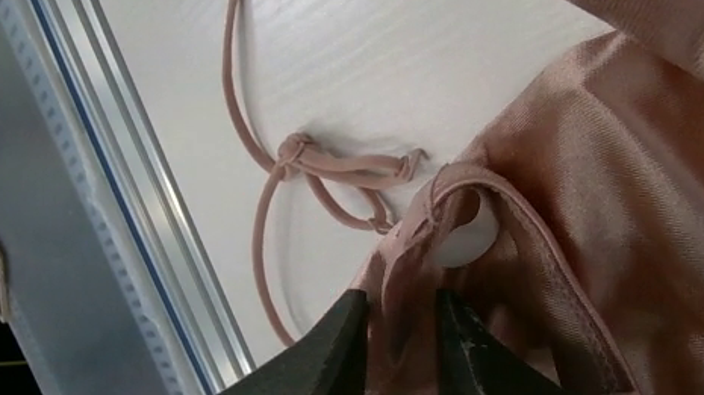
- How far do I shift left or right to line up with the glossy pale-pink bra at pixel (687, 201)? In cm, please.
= right: 5.8
